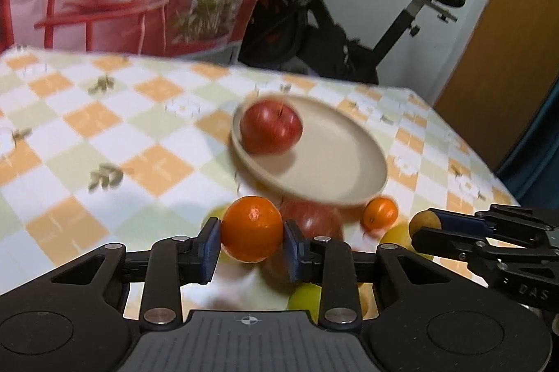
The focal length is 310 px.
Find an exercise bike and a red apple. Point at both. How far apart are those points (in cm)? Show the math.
Exercise bike: at (280, 35), depth ≈ 139.2 cm
Red apple: at (271, 126), depth ≈ 30.9 cm
Difference across the image ≈ 54.9 cm
Depth difference = 139.2 − 30.9 = 108.3 cm
Total distance = √(difference across the image² + depth difference²) = √(54.9² + 108.3²) = 121.4 cm
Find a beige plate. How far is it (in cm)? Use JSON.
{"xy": [337, 165], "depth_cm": 36.8}
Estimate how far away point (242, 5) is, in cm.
122.4
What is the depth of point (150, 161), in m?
0.30
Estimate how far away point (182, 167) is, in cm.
31.0
